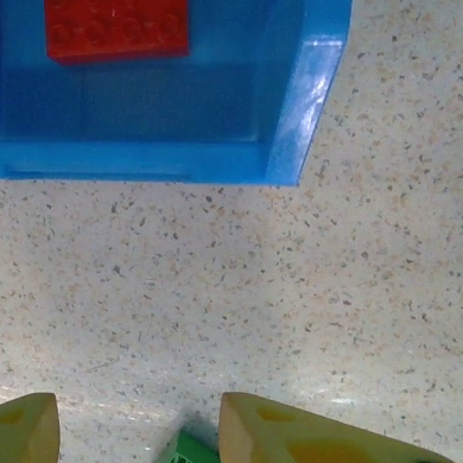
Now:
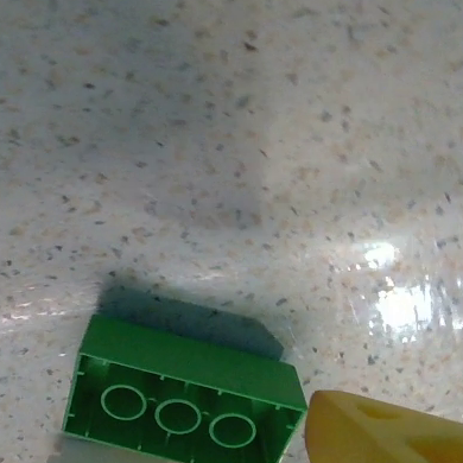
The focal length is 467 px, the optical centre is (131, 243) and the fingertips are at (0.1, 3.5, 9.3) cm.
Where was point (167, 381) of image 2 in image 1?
out of view
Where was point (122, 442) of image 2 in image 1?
out of view
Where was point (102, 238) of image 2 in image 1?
[200, 391]
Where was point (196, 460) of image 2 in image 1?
out of view
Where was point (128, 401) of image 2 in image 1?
out of view
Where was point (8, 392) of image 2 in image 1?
[102, 461]
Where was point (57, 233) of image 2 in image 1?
[176, 380]
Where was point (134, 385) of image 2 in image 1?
out of view
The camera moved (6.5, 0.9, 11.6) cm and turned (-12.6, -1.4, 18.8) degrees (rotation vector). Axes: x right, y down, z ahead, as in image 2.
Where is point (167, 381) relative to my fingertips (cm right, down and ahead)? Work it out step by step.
In image 1: out of view, so can't triangulate
Depth ≈ 13.4 cm
Right of the camera = (x − centre x) × depth / focal length = (167 − 131) × 13.4 / 467 = 1.0 cm
Down from the camera = (y − centre y) × depth / focal length = (381 − 243) × 13.4 / 467 = 4.0 cm
From the fingertips = (right, down, depth) − fingertips = (1.0, 4.0, 13.4) − (0.1, 3.5, 9.3) = (0.9, 0.5, 4.1) cm
If I closed now, would that point be between the fingertips? no
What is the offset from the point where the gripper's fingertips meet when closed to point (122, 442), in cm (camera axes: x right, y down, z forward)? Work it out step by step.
In image 1: out of view, so can't triangulate
Depth ≈ 13.7 cm
Right of the camera = (x − centre x) × depth / focal length = (122 − 131) × 13.7 / 467 = -0.3 cm
Down from the camera = (y − centre y) × depth / focal length = (442 − 243) × 13.7 / 467 = 5.8 cm
From the fingertips = (right, down, depth) − fingertips = (-0.3, 5.8, 13.7) − (0.1, 3.5, 9.3) = (-0.4, 2.3, 4.4) cm
If I closed now, would that point be between the fingertips? no
